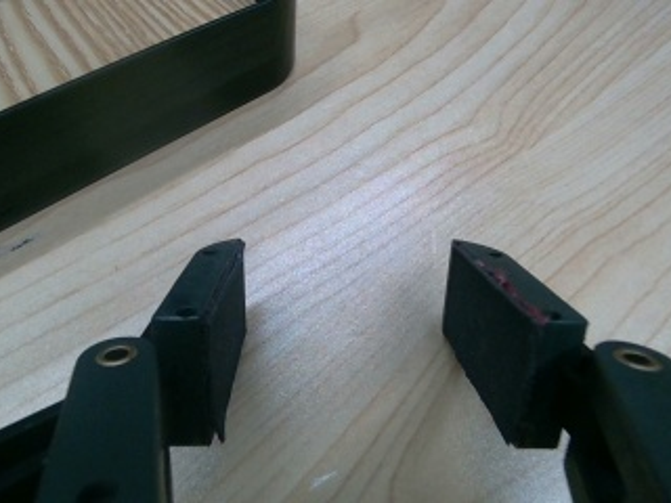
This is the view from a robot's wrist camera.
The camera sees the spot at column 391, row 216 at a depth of 0.126m.
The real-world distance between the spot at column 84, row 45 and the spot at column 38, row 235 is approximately 0.069m.
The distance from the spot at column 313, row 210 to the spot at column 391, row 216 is 0.021m.
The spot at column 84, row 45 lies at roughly 0.142m from the camera.
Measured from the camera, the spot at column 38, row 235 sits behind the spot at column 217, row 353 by 0.043m.
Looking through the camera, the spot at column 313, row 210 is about 0.125m away.
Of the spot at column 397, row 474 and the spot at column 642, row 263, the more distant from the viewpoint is the spot at column 642, row 263.
